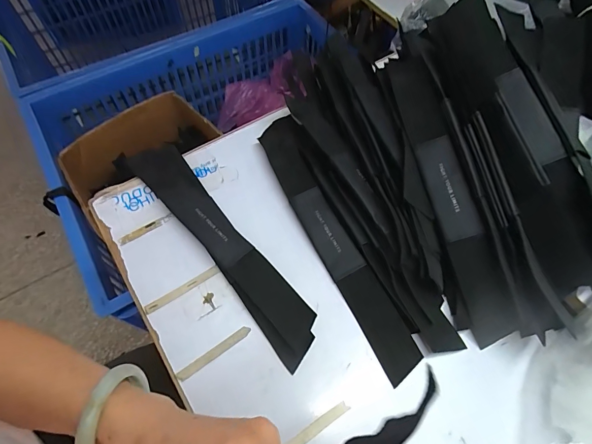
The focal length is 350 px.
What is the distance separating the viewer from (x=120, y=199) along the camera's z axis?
1.347 feet

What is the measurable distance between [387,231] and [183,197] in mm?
222

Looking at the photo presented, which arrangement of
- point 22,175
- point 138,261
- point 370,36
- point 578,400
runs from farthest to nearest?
point 22,175 > point 370,36 > point 138,261 > point 578,400

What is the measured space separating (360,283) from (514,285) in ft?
0.47

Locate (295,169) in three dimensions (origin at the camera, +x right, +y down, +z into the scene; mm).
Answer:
(-1, -60, 409)

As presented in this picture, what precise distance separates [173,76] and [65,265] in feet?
2.26

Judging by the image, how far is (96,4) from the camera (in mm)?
1238

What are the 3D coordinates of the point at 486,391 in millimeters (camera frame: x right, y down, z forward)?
(176, 156, 328)

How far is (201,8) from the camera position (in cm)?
139.6

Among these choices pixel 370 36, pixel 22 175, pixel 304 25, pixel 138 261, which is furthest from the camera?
pixel 22 175

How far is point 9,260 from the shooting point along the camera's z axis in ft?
3.78

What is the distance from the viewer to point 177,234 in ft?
1.33

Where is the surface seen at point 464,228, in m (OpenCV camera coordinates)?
(0.163, 0.006, 0.342)

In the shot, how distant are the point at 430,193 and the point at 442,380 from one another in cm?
17.7

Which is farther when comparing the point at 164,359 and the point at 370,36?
the point at 370,36

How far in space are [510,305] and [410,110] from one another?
0.22m

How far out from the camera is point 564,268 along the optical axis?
32.4cm

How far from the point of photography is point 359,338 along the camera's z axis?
13.42 inches

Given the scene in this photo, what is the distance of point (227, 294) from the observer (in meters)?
0.36

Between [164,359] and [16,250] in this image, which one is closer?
[164,359]

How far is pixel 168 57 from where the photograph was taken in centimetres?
93.4

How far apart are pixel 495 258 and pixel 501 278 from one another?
20 millimetres

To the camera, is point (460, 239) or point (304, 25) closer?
point (460, 239)
